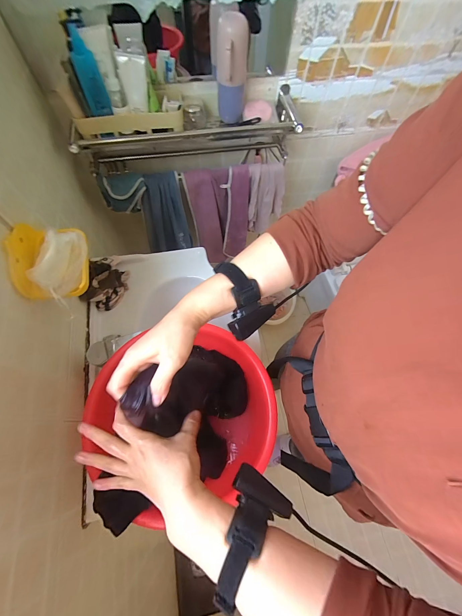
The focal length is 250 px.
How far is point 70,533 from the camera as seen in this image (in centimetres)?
43.6

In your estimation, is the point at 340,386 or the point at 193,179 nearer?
the point at 340,386

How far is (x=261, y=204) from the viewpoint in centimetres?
86.3

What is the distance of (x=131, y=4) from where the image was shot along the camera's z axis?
51.1 cm

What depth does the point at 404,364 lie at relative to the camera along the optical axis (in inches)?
8.56

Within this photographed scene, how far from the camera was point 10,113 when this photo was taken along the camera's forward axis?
487 mm

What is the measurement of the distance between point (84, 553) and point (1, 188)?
648mm

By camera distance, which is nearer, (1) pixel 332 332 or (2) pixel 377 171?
(2) pixel 377 171

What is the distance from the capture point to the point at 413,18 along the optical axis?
1.979 ft

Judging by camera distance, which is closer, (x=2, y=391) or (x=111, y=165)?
(x=2, y=391)

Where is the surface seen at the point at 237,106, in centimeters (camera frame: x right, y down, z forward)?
(1.9, -55.2, 69.2)

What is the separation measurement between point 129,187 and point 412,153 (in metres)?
0.69

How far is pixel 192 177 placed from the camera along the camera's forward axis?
0.74 metres

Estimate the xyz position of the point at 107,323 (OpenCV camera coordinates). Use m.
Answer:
(-0.321, 0.039, 0.655)

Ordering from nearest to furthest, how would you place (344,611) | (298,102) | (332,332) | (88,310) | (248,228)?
(344,611), (332,332), (88,310), (298,102), (248,228)

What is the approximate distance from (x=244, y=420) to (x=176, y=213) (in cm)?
65.6

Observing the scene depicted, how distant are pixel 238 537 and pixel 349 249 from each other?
0.34m

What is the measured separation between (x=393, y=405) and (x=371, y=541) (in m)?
0.42

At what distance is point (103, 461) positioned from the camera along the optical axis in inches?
12.93

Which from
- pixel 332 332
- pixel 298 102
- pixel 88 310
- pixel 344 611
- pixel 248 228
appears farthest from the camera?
pixel 248 228

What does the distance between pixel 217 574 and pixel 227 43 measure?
2.763 ft

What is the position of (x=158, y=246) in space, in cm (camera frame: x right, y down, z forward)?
(-25.8, -21.8, 90.0)

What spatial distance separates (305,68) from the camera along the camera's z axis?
0.65m
